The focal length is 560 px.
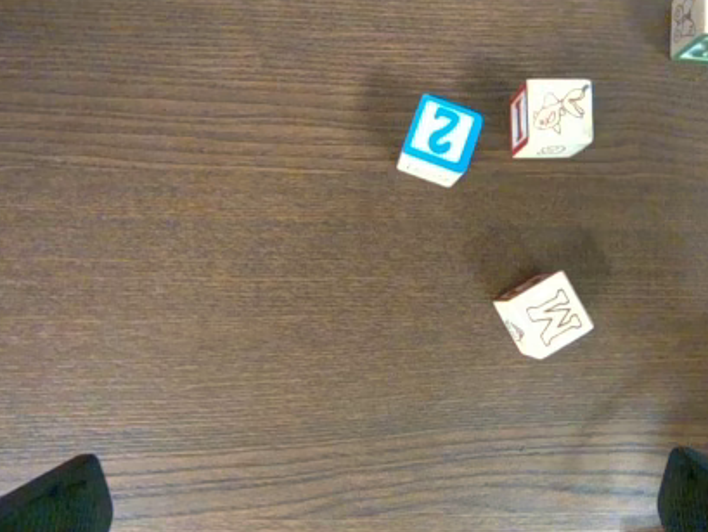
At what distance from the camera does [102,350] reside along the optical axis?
0.909 feet

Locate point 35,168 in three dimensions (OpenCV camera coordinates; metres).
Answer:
(-0.155, -0.047, 0.283)

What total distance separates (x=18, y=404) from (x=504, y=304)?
0.237 meters

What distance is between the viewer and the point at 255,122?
28.5cm

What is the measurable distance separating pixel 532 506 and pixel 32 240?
0.279m

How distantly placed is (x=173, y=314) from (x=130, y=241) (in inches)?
1.63

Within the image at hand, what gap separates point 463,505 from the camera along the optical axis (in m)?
0.272

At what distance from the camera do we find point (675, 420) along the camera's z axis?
275mm

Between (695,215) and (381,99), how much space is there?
0.568 feet

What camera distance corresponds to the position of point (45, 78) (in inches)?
11.28

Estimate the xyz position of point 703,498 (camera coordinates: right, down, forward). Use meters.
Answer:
(0.052, 0.034, 0.079)

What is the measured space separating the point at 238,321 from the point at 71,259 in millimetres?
86

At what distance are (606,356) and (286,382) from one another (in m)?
0.162

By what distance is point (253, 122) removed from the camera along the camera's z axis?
28.5 centimetres

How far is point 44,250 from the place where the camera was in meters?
0.281

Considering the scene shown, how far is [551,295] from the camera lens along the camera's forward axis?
248 mm

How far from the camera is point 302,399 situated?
10.85 inches

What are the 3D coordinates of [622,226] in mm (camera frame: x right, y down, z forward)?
(138, -20, 281)
